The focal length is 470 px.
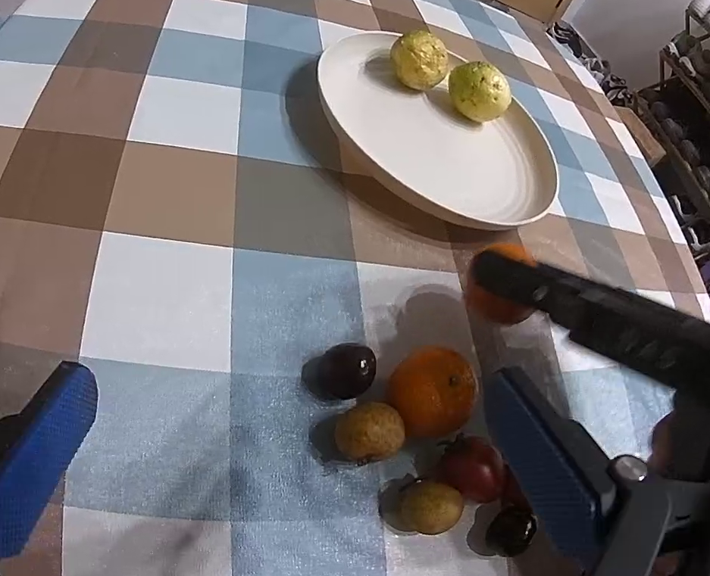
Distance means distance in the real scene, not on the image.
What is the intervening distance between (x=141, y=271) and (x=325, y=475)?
0.408 feet

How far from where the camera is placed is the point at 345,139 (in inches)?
10.32

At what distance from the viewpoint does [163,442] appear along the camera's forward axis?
17.0cm

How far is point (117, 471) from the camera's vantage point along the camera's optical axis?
0.512 ft

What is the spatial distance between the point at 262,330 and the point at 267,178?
94 mm

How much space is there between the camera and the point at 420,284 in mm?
260

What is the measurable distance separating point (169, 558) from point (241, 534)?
0.100 feet

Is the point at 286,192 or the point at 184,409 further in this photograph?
the point at 286,192

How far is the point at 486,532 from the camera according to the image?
20.1 centimetres

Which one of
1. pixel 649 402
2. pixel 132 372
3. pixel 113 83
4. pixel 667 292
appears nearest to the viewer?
pixel 132 372

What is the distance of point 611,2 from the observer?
1.84 m

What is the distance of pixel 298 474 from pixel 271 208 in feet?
0.46

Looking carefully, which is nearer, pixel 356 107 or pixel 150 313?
pixel 150 313

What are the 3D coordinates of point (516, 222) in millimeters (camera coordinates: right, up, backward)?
(101, 38, -278)

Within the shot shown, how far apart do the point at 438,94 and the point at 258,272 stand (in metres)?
0.24

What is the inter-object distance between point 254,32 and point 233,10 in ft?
0.13

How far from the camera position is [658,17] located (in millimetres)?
1579

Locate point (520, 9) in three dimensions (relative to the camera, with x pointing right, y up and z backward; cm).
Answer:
(95.7, 146.2, -209.8)

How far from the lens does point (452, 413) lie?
0.637 ft

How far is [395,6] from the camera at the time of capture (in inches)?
17.59

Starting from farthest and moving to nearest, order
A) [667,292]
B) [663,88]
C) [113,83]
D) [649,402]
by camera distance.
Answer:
[663,88]
[667,292]
[649,402]
[113,83]

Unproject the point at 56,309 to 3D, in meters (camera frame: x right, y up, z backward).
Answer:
(-0.129, -0.013, -0.174)

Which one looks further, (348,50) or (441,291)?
(348,50)
